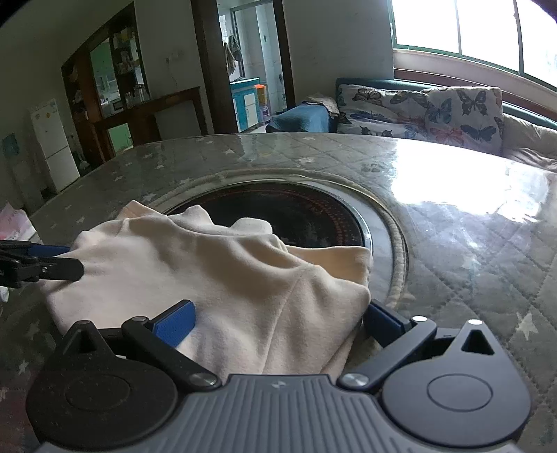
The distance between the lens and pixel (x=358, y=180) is 29cm.
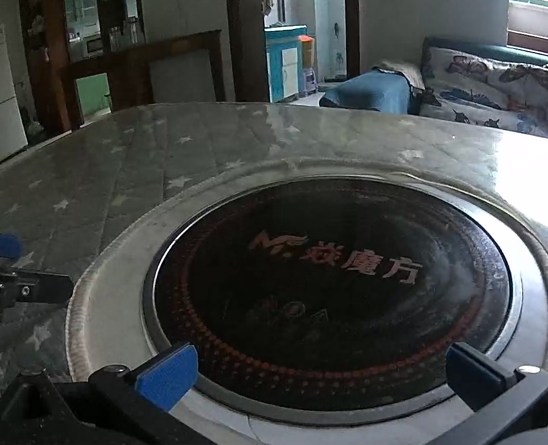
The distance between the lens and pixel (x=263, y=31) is 238cm.
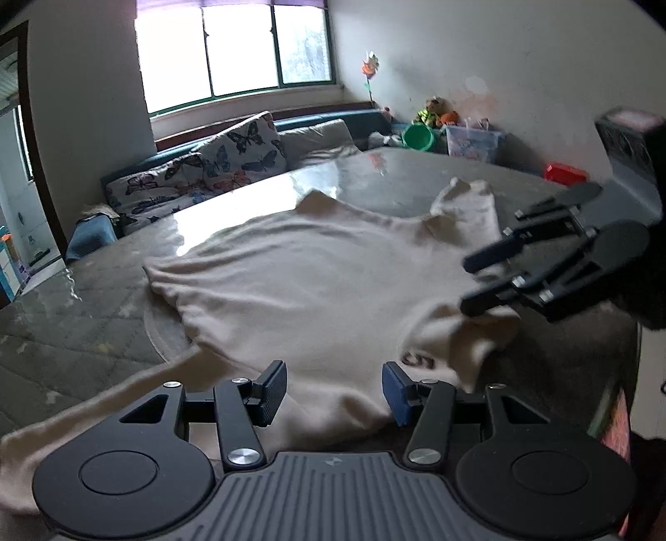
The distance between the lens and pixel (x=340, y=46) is 238cm.
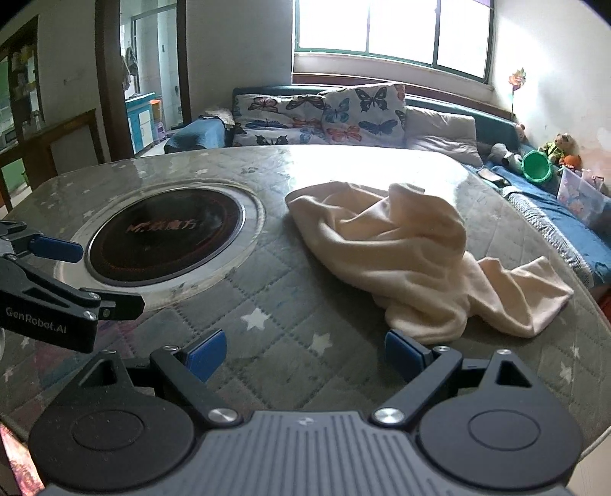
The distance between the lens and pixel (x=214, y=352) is 12cm.
